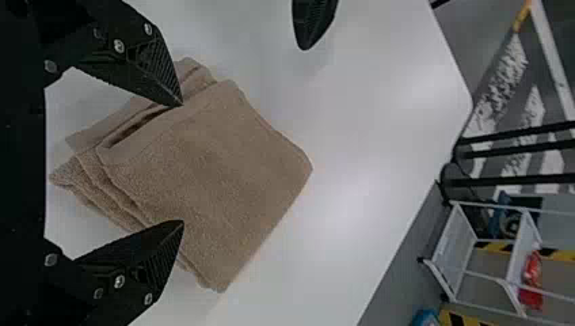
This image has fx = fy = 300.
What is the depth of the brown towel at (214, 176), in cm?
33.4
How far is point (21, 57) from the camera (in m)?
0.11
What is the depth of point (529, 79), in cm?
366.5
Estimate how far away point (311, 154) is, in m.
0.44
